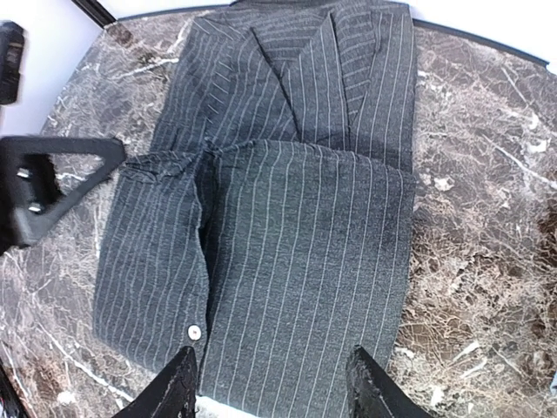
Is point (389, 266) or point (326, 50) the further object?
point (326, 50)

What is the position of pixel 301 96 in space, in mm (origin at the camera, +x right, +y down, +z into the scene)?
(28, -103, 257)

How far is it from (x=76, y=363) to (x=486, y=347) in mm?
428

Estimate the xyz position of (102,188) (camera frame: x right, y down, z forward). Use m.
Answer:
(-0.210, -0.026, 0.332)

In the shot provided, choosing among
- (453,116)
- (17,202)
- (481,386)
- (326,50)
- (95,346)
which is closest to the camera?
(17,202)

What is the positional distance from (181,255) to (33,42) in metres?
0.577

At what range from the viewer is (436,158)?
0.700 ft

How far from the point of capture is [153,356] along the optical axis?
0.218 metres

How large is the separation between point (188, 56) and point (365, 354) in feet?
1.171

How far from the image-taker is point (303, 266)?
0.202m

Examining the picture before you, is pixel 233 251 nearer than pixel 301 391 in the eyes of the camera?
No

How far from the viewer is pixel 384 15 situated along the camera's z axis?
23.7cm

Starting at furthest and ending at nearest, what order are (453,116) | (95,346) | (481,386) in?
(95,346) > (453,116) > (481,386)

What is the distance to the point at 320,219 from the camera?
203 mm

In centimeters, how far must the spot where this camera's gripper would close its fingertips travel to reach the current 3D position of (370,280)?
11.5

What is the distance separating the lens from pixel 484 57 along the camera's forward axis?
21.6 centimetres

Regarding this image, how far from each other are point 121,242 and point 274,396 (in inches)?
7.69

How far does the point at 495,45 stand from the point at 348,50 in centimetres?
17.5

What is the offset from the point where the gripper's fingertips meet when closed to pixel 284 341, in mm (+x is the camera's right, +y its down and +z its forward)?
(9, 40, 100)

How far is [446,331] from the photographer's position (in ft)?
0.587

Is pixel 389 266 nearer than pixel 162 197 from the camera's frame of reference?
Yes

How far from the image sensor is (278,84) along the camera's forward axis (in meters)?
0.255

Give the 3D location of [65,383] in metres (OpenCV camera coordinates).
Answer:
(-0.270, 0.229, 0.281)

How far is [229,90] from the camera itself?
0.284 metres

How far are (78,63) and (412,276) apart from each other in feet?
2.279

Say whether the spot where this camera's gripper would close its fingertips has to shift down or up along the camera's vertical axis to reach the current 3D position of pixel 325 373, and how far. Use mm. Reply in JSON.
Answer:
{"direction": "down", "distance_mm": 58}

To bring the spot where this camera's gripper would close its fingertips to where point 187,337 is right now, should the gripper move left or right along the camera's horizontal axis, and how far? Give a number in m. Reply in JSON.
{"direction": "left", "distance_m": 0.065}
